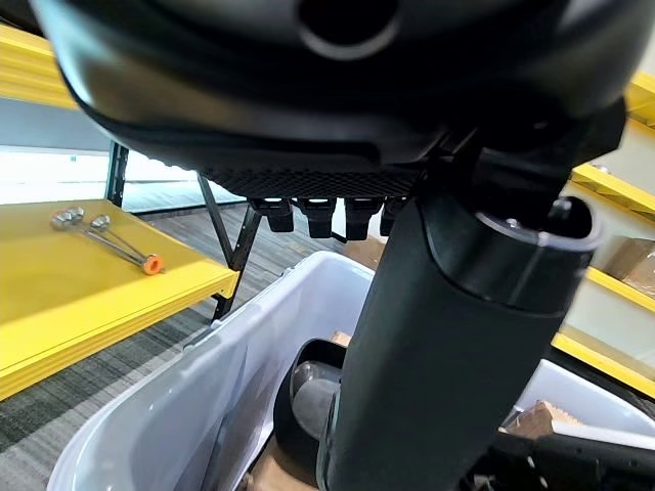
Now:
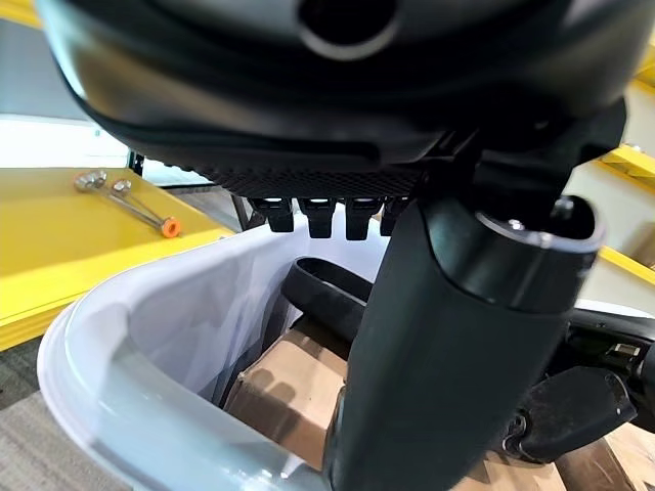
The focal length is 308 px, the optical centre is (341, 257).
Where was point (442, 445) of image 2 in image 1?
on the gripper
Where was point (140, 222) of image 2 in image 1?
[121, 260]
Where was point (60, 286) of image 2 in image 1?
[35, 343]
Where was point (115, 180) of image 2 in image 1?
[93, 216]
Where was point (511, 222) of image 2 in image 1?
on the gripper
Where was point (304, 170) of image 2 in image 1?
on the gripper
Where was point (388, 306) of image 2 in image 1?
on the gripper
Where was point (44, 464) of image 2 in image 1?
out of view
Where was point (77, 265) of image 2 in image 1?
[53, 316]
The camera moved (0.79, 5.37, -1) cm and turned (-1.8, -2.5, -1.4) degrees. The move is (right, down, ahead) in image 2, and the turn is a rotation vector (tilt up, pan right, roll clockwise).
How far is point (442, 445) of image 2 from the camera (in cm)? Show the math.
In image 1: it moves with the camera, so can't triangulate
Estimated depth: about 7.8 cm
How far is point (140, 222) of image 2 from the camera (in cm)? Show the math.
In image 1: (121, 260)
Lens distortion: small
Corrected for the turn = (121, 260) rotated by (1.8, 2.5, 1.4) degrees = (141, 245)
Shift in y = 245 - 222 = 23 px
Pixels from centre = 245 - 257 = -12 px
Depth = (focal length * move down - pixels from centre * move ahead) / shift = (308 * 5.37 - (-12) * (-1)) / 23 = (1653.96 - 12) / 23 = 1641.96 / 23 = 71.4 cm
